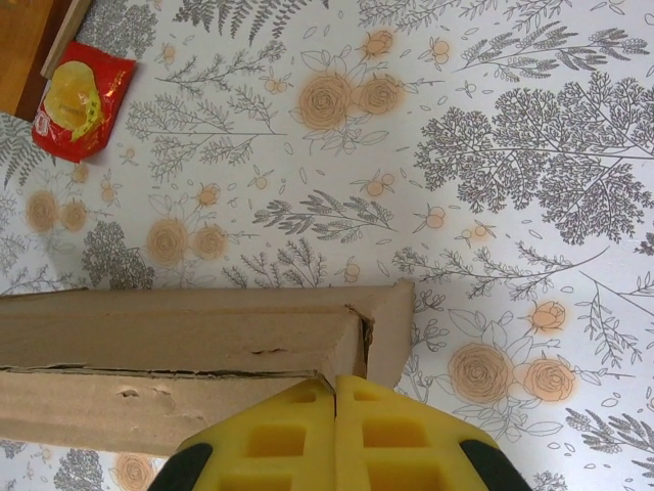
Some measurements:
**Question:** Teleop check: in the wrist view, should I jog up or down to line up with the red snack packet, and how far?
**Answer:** 4cm up in the tool frame.

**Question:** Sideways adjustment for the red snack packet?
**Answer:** Probably 22cm to the left.

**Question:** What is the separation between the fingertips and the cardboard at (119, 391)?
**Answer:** Distance is 6cm.

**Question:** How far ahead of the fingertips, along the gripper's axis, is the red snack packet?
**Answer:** About 30cm along the axis.

